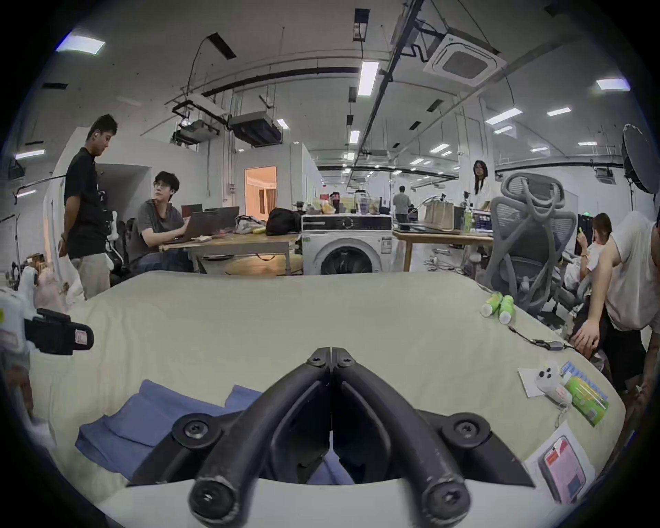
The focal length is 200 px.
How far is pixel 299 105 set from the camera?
5430 mm

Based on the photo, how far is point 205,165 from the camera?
474.3 centimetres

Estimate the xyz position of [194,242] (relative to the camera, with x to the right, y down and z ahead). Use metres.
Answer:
(-0.832, -0.134, 1.013)

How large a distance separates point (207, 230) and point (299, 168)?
526.0cm

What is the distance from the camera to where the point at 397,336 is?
0.457 meters

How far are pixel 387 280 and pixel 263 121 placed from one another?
17.282 ft

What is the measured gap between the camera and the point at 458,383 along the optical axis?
278mm

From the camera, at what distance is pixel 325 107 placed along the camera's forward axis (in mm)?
5714

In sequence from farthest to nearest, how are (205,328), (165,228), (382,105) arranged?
(382,105) > (165,228) > (205,328)

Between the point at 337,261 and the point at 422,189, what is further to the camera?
the point at 422,189

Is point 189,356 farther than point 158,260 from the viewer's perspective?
No

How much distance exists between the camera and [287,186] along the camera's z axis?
5.746 metres

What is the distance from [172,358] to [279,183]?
6.168 m

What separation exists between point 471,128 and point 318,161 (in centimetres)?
593.5

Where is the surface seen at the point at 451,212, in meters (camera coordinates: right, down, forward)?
(0.838, -0.354, 1.149)

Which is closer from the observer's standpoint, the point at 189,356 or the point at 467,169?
the point at 189,356

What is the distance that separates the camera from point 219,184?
4984 millimetres

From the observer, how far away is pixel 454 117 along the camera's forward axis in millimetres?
4451

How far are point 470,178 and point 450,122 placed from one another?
225.6 centimetres

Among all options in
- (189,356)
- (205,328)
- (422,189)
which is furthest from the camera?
(422,189)

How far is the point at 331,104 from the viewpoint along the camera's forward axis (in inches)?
219.72

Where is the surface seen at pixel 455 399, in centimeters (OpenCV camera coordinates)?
(22.4, 24.1, 24.6)

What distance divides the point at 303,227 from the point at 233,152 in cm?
610.1
